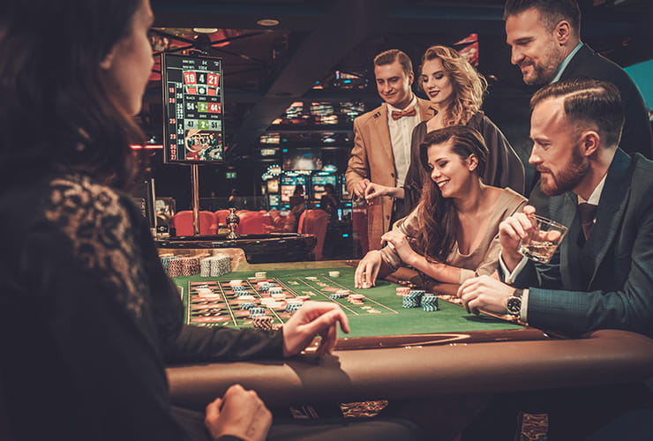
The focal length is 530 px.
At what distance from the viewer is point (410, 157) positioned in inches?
151

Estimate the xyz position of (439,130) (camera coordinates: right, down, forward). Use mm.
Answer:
(628, -500, 2973)

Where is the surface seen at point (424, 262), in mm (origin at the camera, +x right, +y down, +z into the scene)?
(506, 216, 2740)

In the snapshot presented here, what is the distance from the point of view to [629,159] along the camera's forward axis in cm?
176

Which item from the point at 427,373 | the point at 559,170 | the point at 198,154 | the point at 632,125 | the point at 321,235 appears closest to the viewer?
the point at 427,373

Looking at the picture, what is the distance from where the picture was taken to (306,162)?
56.6 ft

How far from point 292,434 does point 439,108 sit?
266cm

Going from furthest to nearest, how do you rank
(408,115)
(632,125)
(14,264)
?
(408,115) → (632,125) → (14,264)

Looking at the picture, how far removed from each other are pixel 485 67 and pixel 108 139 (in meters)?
5.64

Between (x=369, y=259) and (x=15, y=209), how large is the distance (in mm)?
2087

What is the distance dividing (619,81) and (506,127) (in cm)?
194

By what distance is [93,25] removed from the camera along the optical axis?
0.76 meters

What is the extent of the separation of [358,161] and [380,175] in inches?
9.1

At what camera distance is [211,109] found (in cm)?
521

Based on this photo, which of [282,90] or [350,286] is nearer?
[350,286]

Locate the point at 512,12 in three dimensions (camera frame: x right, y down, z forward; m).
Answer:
(0.99, -1.10, 2.82)

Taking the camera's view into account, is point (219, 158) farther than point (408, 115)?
Yes

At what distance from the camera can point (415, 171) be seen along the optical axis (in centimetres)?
370

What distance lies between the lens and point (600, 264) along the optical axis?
5.63 ft

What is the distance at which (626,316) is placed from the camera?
1572 millimetres

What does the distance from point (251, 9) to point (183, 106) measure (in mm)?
1149

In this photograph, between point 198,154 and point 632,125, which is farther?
point 198,154

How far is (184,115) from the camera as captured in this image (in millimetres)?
5070
